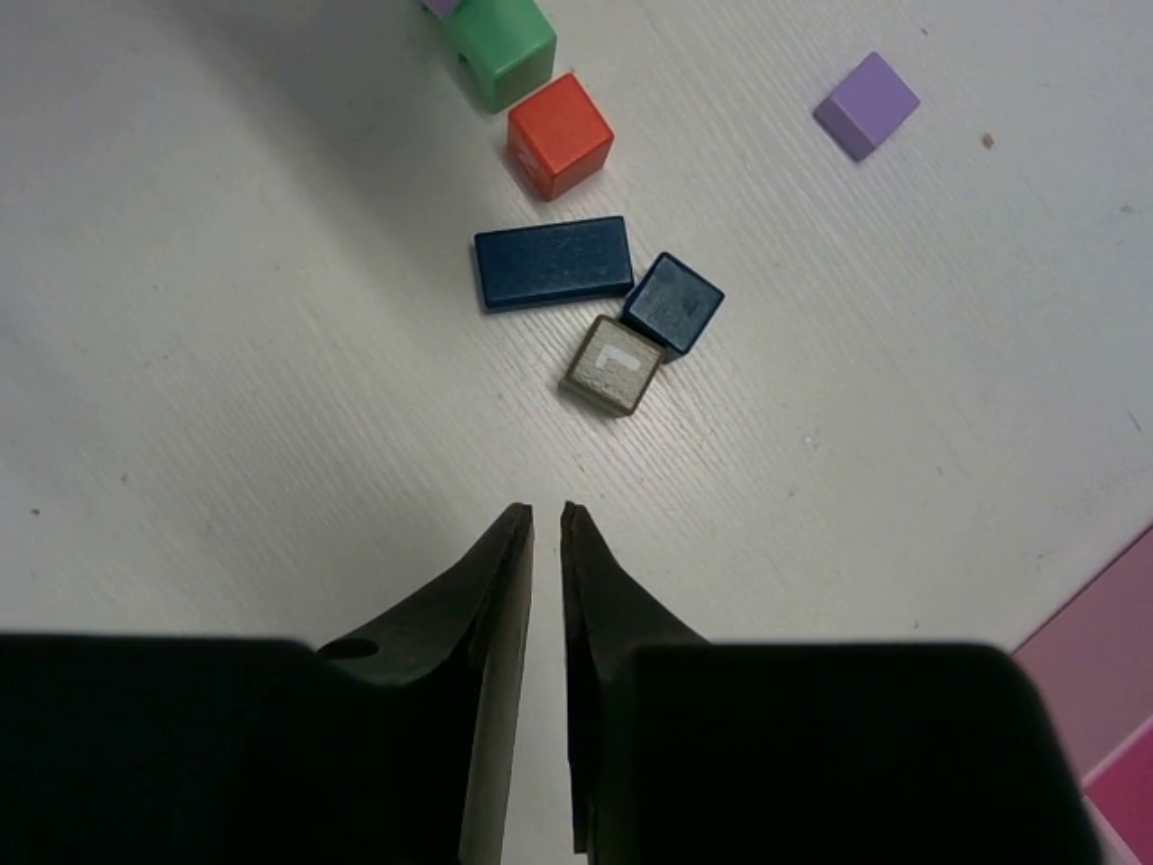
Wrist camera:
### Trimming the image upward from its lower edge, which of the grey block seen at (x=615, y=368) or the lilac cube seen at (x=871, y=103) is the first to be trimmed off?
the grey block

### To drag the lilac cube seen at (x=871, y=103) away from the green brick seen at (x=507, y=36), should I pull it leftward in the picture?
no

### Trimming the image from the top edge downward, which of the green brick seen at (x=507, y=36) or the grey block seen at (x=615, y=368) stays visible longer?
the grey block

